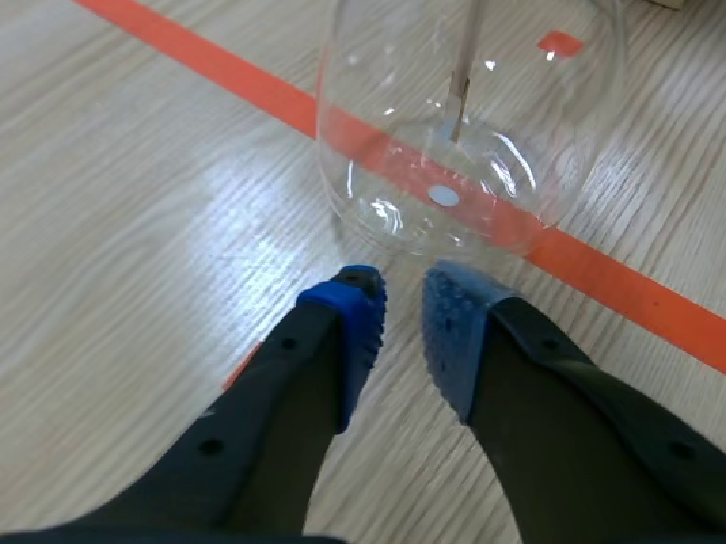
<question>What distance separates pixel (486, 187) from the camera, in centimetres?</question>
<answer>approximately 21.2 centimetres</answer>
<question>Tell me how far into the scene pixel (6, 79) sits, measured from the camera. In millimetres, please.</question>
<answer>approximately 248 millimetres</answer>
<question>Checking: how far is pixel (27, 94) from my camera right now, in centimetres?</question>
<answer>approximately 24.3 centimetres</answer>
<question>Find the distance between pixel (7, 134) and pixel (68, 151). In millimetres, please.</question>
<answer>approximately 32 millimetres</answer>
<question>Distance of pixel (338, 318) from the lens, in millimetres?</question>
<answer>approximately 117 millimetres</answer>
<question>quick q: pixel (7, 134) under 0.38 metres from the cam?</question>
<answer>yes</answer>
